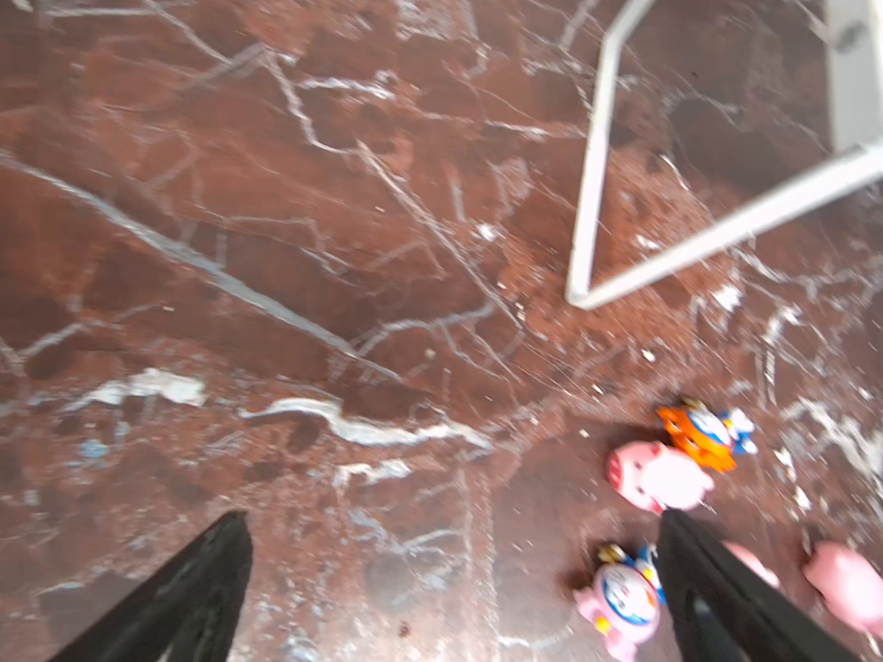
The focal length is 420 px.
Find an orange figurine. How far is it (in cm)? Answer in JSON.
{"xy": [697, 433], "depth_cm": 22.9}
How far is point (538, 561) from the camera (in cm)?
21.7
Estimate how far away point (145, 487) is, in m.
0.187
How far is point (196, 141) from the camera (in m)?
0.231
